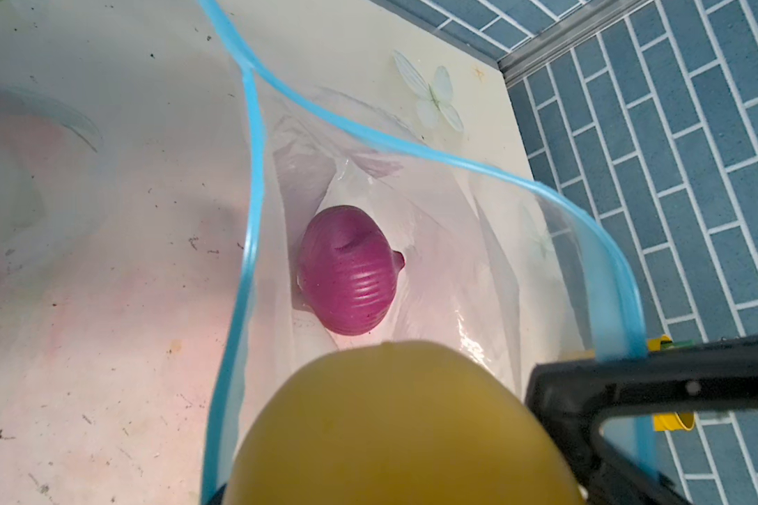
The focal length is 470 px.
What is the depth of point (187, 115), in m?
0.29
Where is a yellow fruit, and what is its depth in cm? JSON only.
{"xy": [403, 489], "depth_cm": 6.8}
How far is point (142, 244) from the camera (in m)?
0.25
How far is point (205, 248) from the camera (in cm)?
27.2
